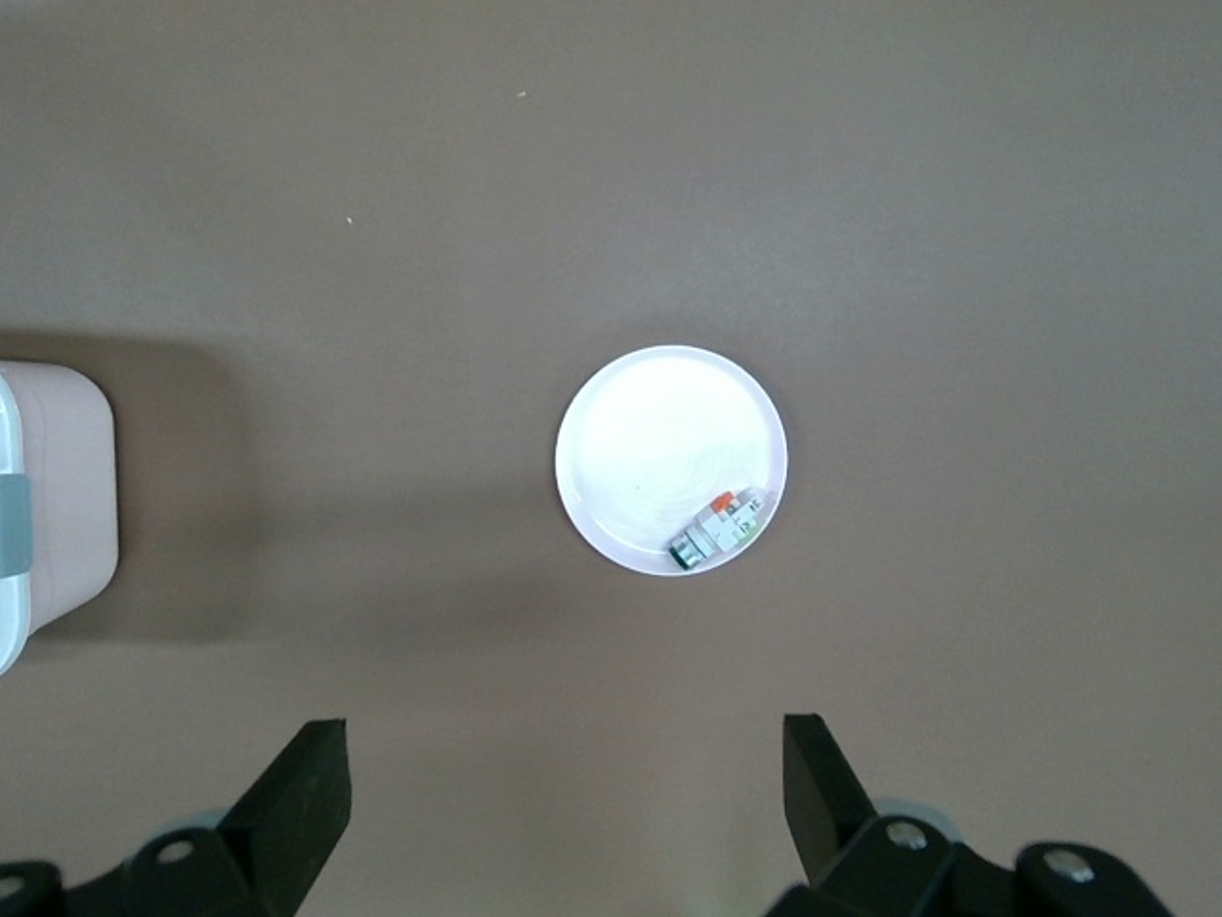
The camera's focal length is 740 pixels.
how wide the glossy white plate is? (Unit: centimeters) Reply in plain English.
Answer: It's about 18.7 cm across.
